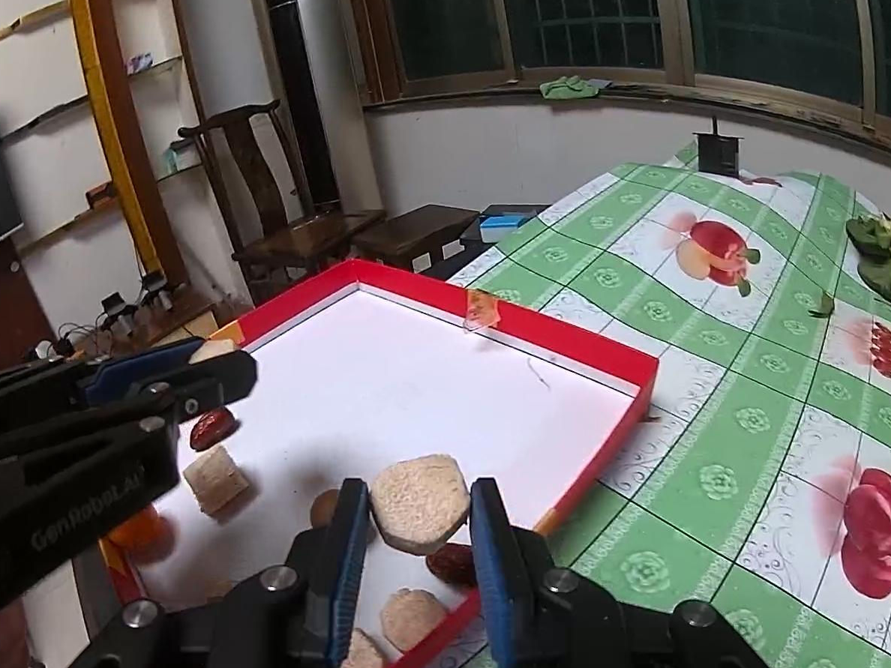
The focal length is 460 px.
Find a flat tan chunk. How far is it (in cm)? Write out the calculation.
Pixel: (419, 513)
Edges: (409, 459), (433, 553)
Size in the image = √((433 − 409)² + (553 − 459)²) = 97 px
Physical size ≈ 2.5 cm
Distance = focal length × physical size / size in the image = 460 × 2.5 / 97 = 11.9 cm
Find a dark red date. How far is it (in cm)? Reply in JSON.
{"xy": [211, 429], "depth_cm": 24.8}
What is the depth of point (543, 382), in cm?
25.2
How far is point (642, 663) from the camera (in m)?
0.062
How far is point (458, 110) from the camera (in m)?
1.530
